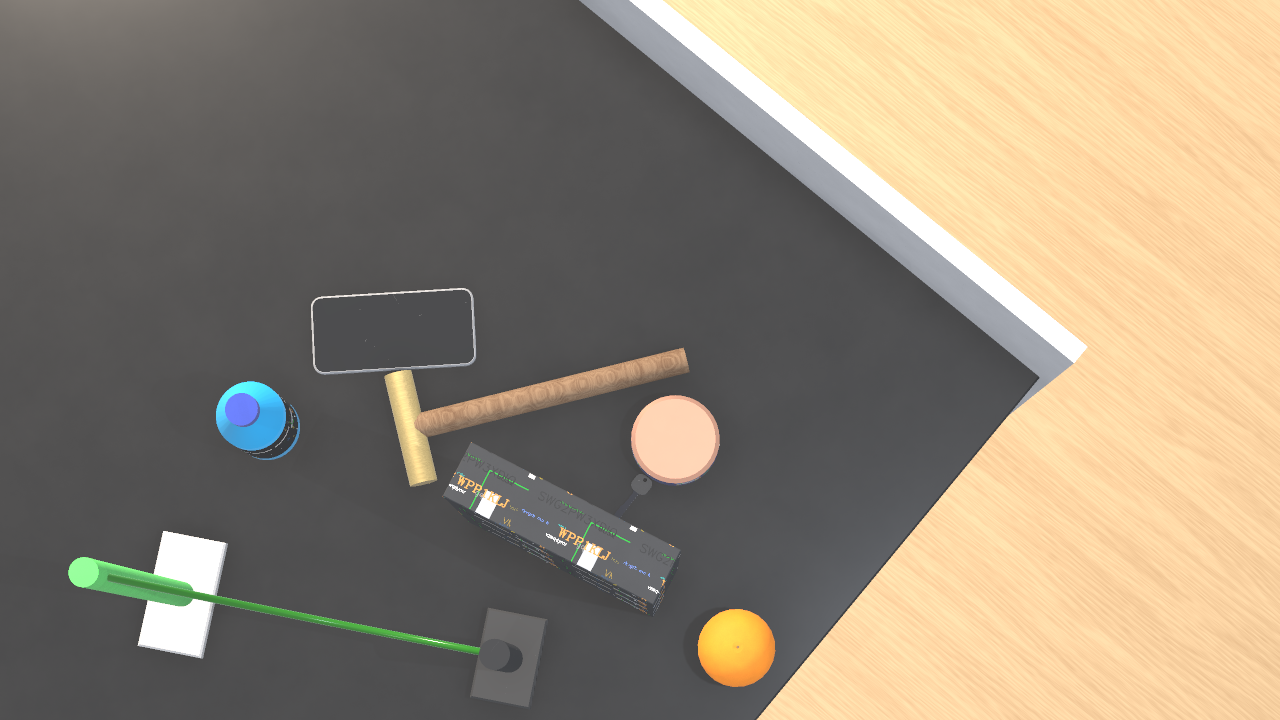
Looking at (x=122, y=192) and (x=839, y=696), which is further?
(x=839, y=696)

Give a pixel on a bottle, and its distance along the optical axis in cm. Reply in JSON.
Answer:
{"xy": [257, 420], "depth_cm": 219.6}

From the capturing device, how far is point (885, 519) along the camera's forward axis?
2313mm

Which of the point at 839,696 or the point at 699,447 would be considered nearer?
the point at 699,447

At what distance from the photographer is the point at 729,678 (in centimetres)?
223.8

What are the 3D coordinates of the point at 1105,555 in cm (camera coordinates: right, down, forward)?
(60.5, 25.4, 310.8)

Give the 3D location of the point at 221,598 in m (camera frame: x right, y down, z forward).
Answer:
(-0.360, 0.205, 2.055)

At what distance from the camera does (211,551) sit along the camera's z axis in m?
2.297

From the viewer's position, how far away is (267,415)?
2206 mm

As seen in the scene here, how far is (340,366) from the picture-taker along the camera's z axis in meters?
2.329

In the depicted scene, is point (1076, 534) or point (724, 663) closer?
point (724, 663)

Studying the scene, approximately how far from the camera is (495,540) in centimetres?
231.2

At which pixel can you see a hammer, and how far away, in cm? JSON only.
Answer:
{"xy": [509, 403], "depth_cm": 230.5}

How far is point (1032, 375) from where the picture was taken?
233.2 cm

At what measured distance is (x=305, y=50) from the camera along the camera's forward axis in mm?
2382

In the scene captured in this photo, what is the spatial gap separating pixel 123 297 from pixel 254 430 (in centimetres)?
24.6

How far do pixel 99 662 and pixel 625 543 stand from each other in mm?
600

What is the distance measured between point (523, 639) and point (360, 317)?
1.155 feet

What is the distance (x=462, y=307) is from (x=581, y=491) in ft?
0.703
